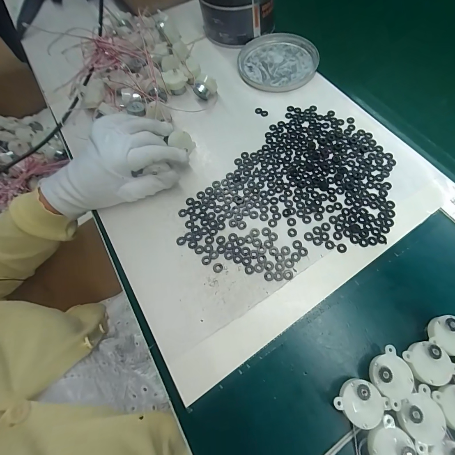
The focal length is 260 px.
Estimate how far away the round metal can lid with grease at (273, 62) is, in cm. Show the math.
Edges: (237, 61), (319, 61)
True size: about 13.9 cm
Apparent size = 319 - 237 = 82 px
Depth = focal length * true size / apparent size = 260 * 13.9 / 82 = 44.1 cm
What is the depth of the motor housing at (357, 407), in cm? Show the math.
Edges: (342, 385), (382, 421)
True size: about 4.5 cm
Apparent size = sqrt((382 - 342)^2 + (421 - 385)^2) = 54 px
Depth = focal length * true size / apparent size = 260 * 4.5 / 54 = 21.7 cm
